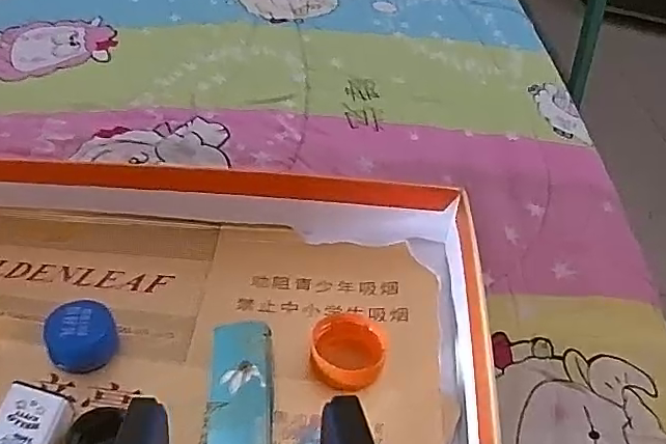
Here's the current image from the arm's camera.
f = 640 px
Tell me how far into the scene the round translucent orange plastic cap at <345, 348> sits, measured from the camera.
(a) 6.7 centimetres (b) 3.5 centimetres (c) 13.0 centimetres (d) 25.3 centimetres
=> (d) 25.3 centimetres
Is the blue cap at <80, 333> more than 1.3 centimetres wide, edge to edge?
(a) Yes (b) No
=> (a) Yes
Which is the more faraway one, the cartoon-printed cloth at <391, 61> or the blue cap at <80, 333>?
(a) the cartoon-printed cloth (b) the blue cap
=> (a) the cartoon-printed cloth
